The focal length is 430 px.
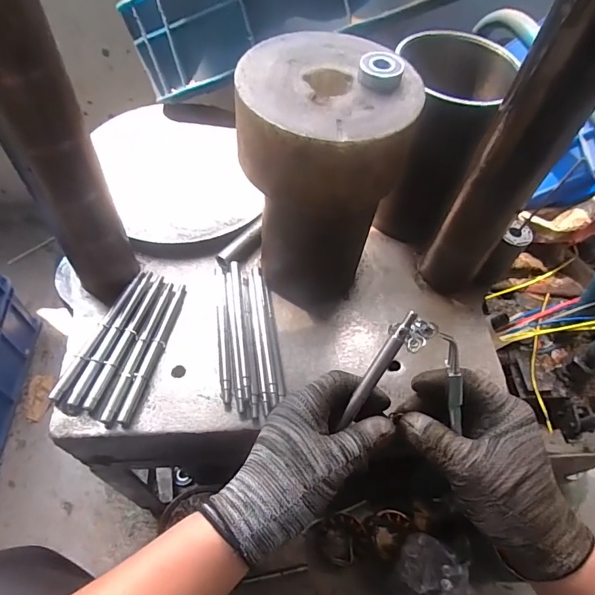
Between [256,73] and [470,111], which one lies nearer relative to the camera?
[256,73]

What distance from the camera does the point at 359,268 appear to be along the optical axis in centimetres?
52.4

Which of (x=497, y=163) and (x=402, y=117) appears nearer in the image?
(x=402, y=117)

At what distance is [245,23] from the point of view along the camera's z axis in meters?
0.557

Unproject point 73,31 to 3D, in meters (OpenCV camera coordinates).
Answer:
(-0.411, -0.484, 0.817)

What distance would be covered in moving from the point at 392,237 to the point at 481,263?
115mm

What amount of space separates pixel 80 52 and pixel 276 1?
50.3 cm

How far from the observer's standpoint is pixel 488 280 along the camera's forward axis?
513mm

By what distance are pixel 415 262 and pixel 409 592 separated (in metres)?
0.527

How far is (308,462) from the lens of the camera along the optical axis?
0.285 meters

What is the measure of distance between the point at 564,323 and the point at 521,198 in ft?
0.798

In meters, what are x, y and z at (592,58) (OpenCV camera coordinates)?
(0.198, -0.159, 0.306)

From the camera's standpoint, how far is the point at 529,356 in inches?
22.48

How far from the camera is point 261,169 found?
0.349 meters

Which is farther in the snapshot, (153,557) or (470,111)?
(470,111)

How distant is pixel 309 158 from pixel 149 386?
10.41 inches

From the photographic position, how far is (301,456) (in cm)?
28.7

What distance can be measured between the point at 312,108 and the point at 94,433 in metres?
0.338

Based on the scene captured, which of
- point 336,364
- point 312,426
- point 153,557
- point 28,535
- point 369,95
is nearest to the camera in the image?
point 153,557

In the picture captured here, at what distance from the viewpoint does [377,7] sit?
547 mm

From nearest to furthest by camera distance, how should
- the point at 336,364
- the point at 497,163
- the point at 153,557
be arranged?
the point at 153,557, the point at 497,163, the point at 336,364

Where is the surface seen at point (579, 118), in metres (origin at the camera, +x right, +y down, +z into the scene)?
(0.212, -0.133, 0.338)

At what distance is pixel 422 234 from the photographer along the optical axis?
1.761 feet
